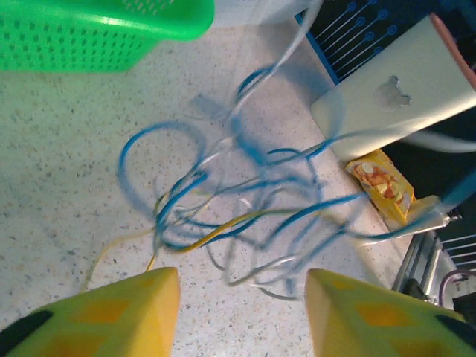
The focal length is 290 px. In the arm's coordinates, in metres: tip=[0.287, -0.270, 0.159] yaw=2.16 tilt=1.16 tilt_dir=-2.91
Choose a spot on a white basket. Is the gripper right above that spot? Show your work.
White basket: at (232, 13)
Where the gripper would land: (104, 320)
Offset right in the image ≈ 0.051 m
Offset up in the image ≈ 0.348 m
Image right, in the arm's axes = (cos(yaw), sin(yaw)) = (cos(2.16), sin(2.16)) = (-0.556, 0.831)
Image up, in the arm's axes = (-sin(yaw), cos(yaw)) = (-0.831, -0.556)
Move = offset right × image right + offset up × image up = 0.051 × (-0.556, 0.831) + 0.348 × (-0.831, -0.556) = (-0.318, -0.151) m
New position = tip + move = (0.287, -0.270) + (-0.318, -0.151) = (-0.031, -0.421) m
Length of the move = √((-0.318)² + (-0.151)²) = 0.352 m
Lined up (within 0.02 m)? 0.352 ≥ 0.02, so no
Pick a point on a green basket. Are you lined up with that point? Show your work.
Green basket: at (48, 35)
Where the gripper would land: (104, 320)
Offset right in the image ≈ -0.091 m
Offset up in the image ≈ 0.147 m
Image right, in the arm's axes = (cos(yaw), sin(yaw)) = (cos(2.16), sin(2.16)) = (-0.556, 0.831)
Image up, in the arm's axes = (-sin(yaw), cos(yaw)) = (-0.831, -0.556)
Move = offset right × image right + offset up × image up = -0.091 × (-0.556, 0.831) + 0.147 × (-0.831, -0.556) = (-0.072, -0.157) m
New position = tip + move = (0.287, -0.270) + (-0.072, -0.157) = (0.215, -0.427) m
Length of the move = √((-0.072)² + (-0.157)²) = 0.173 m
Lined up (within 0.02 m)? 0.173 ≥ 0.02, so no
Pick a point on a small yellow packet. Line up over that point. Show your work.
Small yellow packet: at (390, 193)
Where the gripper would land: (104, 320)
Offset right in the image ≈ 0.380 m
Offset up in the image ≈ 0.208 m
Image right, in the arm's axes = (cos(yaw), sin(yaw)) = (cos(2.16), sin(2.16)) = (-0.556, 0.831)
Image up, in the arm's axes = (-sin(yaw), cos(yaw)) = (-0.831, -0.556)
Move = offset right × image right + offset up × image up = 0.380 × (-0.556, 0.831) + 0.208 × (-0.831, -0.556) = (-0.384, 0.200) m
New position = tip + move = (0.287, -0.270) + (-0.384, 0.200) = (-0.097, -0.070) m
Length of the move = √((-0.384)² + 0.200²) = 0.433 m
Already lined up (within 0.02 m)? 0.433 ≥ 0.02, so no
